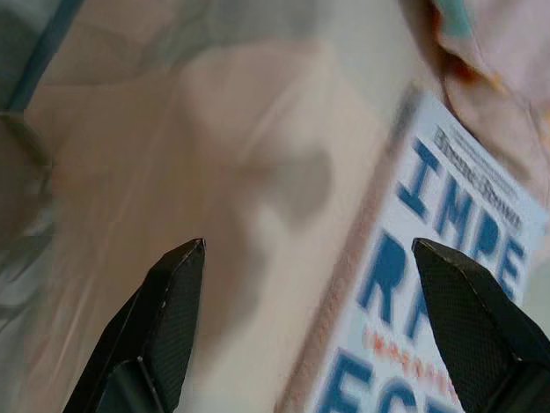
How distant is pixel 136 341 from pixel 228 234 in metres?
0.10

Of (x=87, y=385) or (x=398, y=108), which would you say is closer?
(x=87, y=385)

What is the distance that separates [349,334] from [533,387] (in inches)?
4.54

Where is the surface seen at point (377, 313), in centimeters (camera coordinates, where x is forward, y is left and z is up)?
(18.7, -5.3, -5.6)

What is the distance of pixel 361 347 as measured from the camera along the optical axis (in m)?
0.18

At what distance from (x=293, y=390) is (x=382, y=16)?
20.2 centimetres

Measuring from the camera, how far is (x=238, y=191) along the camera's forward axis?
17.4cm

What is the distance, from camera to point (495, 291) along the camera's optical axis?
0.08m

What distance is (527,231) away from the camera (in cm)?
27.7

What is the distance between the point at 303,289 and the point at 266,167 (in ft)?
0.20

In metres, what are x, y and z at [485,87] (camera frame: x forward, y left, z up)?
(0.219, -0.130, 0.074)

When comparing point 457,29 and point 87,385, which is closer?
point 87,385

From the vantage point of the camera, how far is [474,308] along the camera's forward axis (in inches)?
3.15

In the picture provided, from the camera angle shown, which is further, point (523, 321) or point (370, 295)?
point (370, 295)

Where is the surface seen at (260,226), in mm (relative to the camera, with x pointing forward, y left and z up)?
(166, 7, -9)

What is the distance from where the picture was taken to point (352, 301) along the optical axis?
18.0 centimetres

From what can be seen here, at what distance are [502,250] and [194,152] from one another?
0.735 feet

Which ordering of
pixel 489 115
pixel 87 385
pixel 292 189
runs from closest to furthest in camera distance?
pixel 87 385
pixel 292 189
pixel 489 115

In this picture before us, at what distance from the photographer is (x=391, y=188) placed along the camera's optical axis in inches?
7.87

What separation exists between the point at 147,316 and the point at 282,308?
94 mm

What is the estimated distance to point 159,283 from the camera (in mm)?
82

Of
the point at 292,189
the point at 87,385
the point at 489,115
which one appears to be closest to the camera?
the point at 87,385

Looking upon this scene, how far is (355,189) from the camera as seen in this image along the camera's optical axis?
0.19m
